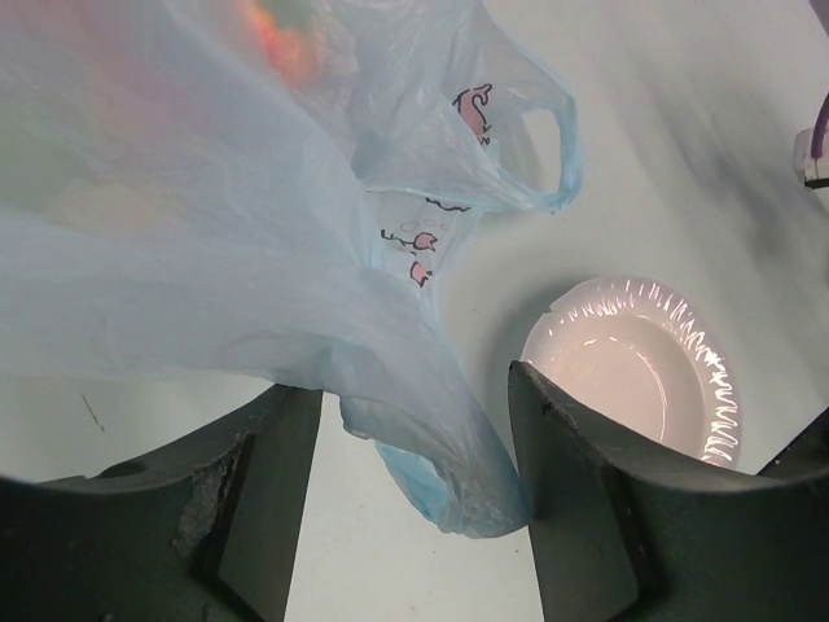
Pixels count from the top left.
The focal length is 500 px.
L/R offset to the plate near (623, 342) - 17.0 cm right
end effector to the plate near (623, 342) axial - 16.0 cm
